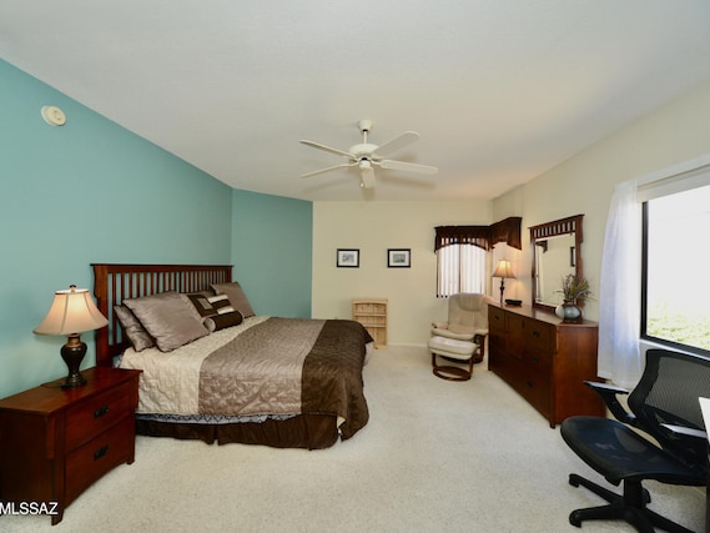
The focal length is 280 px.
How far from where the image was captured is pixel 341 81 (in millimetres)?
1808

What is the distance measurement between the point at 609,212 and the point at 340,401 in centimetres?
266

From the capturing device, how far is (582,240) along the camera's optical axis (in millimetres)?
2857

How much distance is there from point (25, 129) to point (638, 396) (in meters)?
4.11

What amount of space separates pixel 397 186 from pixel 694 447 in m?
3.53

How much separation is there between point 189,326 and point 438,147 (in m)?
2.91

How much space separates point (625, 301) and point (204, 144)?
396cm

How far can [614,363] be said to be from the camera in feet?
7.50

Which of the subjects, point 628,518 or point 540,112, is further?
point 540,112

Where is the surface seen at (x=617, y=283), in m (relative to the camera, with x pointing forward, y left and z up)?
(2.30, -2.07, -0.14)

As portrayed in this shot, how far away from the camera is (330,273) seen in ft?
16.8

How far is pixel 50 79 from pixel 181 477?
9.02ft

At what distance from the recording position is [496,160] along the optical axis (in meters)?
3.14

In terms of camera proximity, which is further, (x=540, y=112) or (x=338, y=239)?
(x=338, y=239)

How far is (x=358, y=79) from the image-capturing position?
70.3 inches

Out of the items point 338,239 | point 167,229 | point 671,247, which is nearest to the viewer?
point 671,247

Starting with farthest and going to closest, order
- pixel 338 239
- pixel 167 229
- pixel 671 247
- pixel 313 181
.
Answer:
pixel 338 239, pixel 313 181, pixel 167 229, pixel 671 247

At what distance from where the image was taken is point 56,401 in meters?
1.52

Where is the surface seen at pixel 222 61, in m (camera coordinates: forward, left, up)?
(1.64, 0.78, 1.20)

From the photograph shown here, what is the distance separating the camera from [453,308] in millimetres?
4481

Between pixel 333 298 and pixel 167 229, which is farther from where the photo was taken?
pixel 333 298

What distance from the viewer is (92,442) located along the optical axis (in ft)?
5.43

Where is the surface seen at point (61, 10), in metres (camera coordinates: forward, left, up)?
(1.33, 1.41, 1.23)
